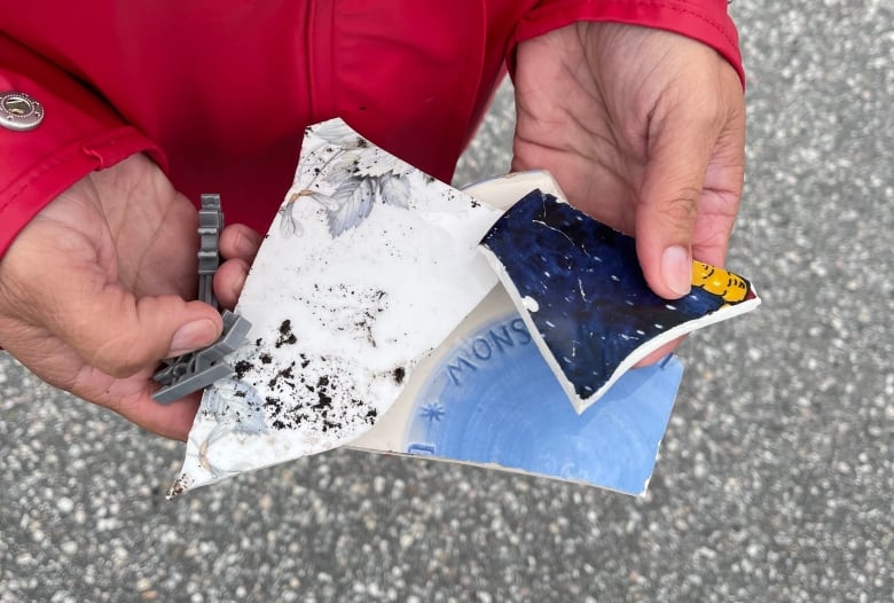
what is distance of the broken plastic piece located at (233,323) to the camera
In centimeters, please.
46 centimeters or so.
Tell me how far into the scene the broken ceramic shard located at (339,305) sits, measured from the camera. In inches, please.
The depth is 19 inches.
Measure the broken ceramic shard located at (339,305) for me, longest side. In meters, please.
Around 0.15 meters, longest side.
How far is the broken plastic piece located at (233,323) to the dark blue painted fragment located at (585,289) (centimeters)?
Roughly 13 centimeters in a straight line.
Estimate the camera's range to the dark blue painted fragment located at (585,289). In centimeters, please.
46 centimeters or so.
